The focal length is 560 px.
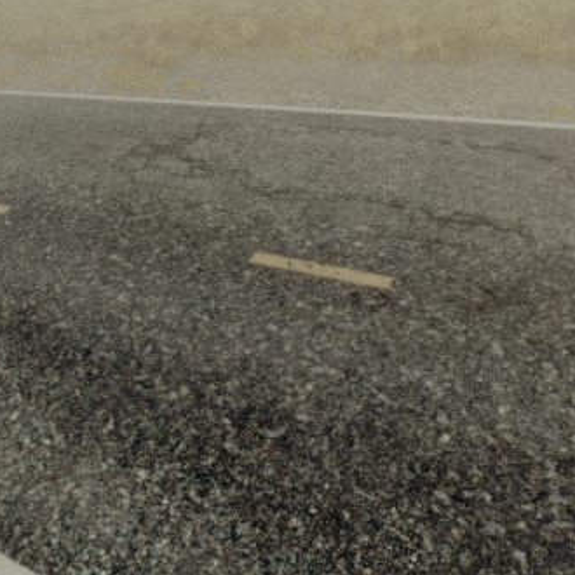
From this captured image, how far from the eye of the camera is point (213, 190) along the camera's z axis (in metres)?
7.59

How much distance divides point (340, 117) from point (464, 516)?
6.16 metres

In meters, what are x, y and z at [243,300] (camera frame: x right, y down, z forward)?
(-0.49, 0.11, 6.06)

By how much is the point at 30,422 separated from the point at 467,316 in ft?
14.1

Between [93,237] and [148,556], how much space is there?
412 centimetres

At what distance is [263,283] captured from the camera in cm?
619

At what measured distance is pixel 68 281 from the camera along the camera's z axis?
22.1ft

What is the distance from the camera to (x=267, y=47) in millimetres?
11565

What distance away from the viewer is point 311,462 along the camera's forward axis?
4.76 meters

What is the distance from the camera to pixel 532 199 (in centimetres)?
652

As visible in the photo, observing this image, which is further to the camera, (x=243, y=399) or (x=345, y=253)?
(x=345, y=253)

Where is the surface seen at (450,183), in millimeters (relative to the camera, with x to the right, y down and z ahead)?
(2036, -1334, 6953)

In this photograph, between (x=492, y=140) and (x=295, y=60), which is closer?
(x=492, y=140)

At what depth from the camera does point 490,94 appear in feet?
28.8

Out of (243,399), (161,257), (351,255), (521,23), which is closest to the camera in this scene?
(243,399)

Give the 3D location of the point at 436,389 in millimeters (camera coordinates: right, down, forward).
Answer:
(1273, 839, 5005)

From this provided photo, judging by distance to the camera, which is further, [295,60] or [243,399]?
[295,60]

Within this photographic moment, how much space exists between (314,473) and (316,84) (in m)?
7.44

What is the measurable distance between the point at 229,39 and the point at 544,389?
31.8 feet

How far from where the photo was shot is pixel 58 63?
507 inches

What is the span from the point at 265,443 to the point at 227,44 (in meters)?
9.42

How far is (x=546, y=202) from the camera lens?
6.44 m

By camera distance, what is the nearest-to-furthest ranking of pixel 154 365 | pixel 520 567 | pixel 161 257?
1. pixel 520 567
2. pixel 154 365
3. pixel 161 257
